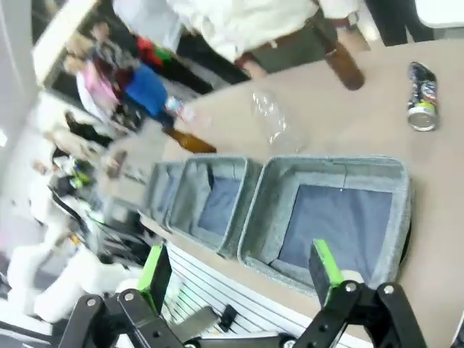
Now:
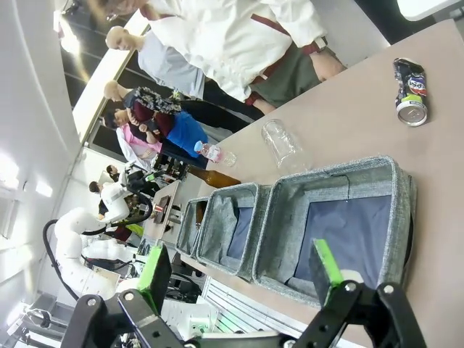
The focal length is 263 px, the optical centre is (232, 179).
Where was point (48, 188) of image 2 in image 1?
[3, 136]
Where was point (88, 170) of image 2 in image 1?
[42, 115]
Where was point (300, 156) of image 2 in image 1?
[293, 134]
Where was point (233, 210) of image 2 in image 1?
[207, 179]
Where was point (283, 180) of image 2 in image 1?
[277, 159]
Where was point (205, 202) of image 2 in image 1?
[174, 166]
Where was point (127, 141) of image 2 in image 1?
[87, 88]
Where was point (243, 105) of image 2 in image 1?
[216, 66]
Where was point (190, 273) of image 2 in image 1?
[142, 233]
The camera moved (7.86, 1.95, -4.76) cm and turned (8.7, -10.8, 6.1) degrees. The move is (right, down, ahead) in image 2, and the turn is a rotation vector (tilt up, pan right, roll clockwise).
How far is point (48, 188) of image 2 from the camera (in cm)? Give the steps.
In image 1: (3, 136)
Lens distortion: too large to triangulate
Depth by eye ≈ 395.9 cm
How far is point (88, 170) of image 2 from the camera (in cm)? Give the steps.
In image 1: (42, 115)
Lens distortion: too large to triangulate
Depth by eye ≈ 545.4 cm
